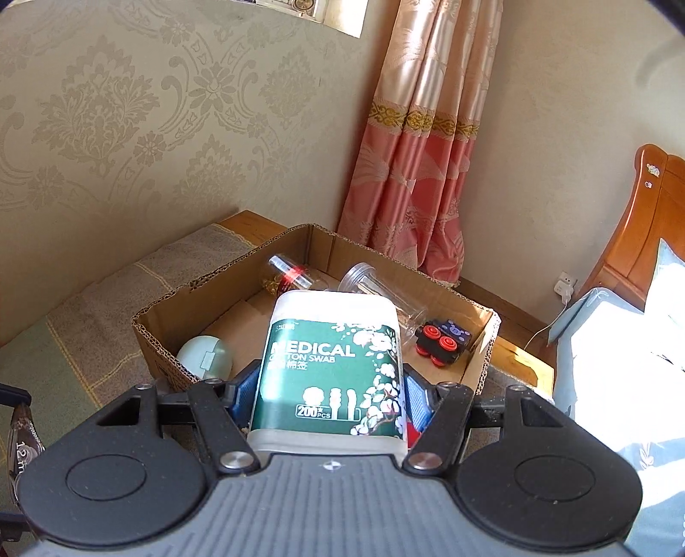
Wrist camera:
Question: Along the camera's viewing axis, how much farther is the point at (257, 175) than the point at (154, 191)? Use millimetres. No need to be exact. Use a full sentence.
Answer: The point at (257, 175) sits deeper in the scene than the point at (154, 191), by 176 mm.

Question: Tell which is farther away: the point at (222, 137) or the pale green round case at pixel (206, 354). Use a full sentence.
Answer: Between the point at (222, 137) and the pale green round case at pixel (206, 354), the one lying at greater depth is the point at (222, 137).

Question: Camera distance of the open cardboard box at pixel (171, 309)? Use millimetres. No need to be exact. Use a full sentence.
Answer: Along the camera's viewing axis, the open cardboard box at pixel (171, 309) is 253 mm out.

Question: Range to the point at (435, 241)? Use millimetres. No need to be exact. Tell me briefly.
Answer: The depth of the point at (435, 241) is 1108 mm.

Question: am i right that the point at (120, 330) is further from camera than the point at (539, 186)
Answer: Nope.

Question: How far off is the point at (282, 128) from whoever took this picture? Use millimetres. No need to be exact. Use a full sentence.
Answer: From the look of it, the point at (282, 128) is 532 mm from the camera.

